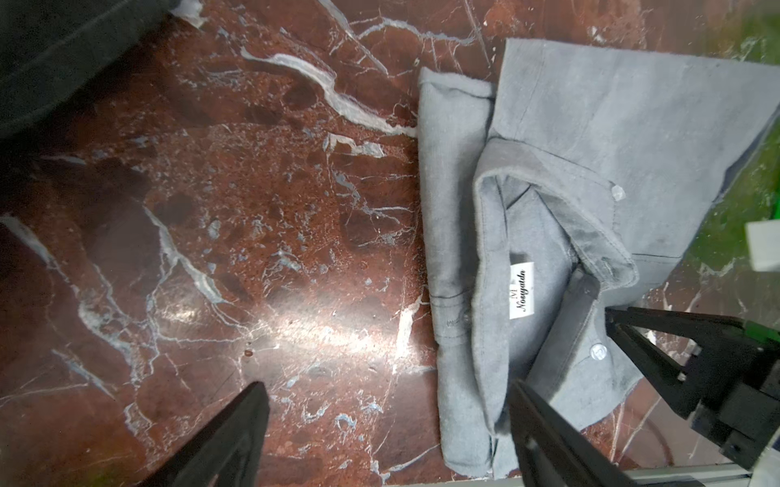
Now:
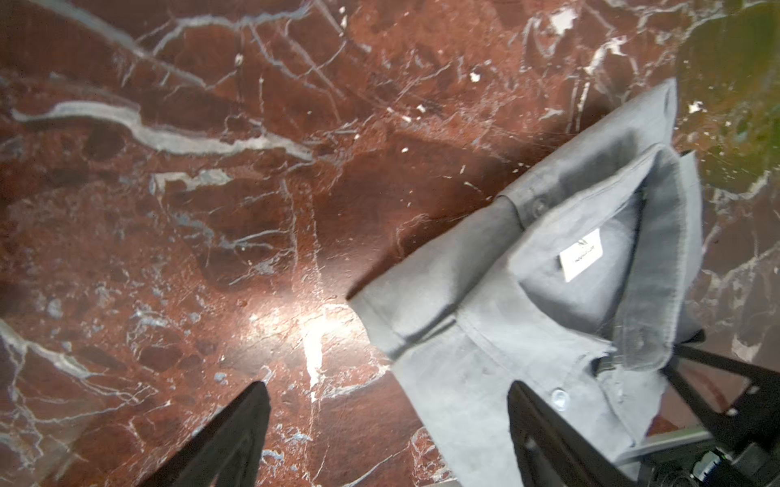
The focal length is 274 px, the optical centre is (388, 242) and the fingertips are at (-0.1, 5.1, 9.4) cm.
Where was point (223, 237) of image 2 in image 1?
[365, 202]
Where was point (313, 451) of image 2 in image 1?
[381, 424]
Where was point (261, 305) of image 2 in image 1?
[376, 272]
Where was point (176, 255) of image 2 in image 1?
[325, 208]
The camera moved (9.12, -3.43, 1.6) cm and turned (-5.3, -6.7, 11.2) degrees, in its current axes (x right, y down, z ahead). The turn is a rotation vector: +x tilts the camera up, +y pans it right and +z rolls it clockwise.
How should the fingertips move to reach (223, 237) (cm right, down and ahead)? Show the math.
Match in image 1: (365, 202)
Lens distortion: small
Corrected for the turn = (365, 202) rotated by (5.3, 6.7, -11.2) degrees = (387, 178)
Disparity in x = 387 - 223 = 164 px
Pixels from centre = 387 - 388 = -1 px
Depth = (focal length * move right - pixels from centre * move ahead) / disparity = (274 * 9.12 - (-1) * 1.6) / 164 = (2498.88 - (-1.6)) / 164 = 2500.48 / 164 = 15.2 cm
Right of the camera = (x - centre x) * depth / focal length = (223 - 388) * 15.2 / 274 = -9.2 cm
Down from the camera = (y - centre y) * depth / focal length = (237 - 242) * 15.2 / 274 = -0.3 cm
Offset = (right, down, depth) - fingertips = (-9.2, -0.3, 15.2) - (-0.1, 5.1, 9.4) = (-9.1, -5.4, 5.8) cm
Is that point where the fingertips would close? no
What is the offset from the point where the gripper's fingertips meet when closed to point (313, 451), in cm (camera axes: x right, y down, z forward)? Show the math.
Match in image 1: (381, 424)
Lens distortion: small
Corrected for the turn = (381, 424) rotated by (5.3, 6.7, -11.2) degrees = (444, 386)
Disparity in x = 444 - 313 = 131 px
Pixels from centre = 444 - 388 = 56 px
Depth = (focal length * move right - pixels from centre * move ahead) / disparity = (274 * 9.12 - 56 * 1.6) / 131 = (2498.88 - 89.6) / 131 = 2409.28 / 131 = 18.4 cm
Right of the camera ≈ -5.0 cm
Down from the camera ≈ 13.1 cm
Offset = (right, down, depth) - fingertips = (-5.0, 13.1, 18.4) - (-0.1, 5.1, 9.4) = (-4.9, 8.0, 9.0) cm
Is that point where the fingertips would close? no
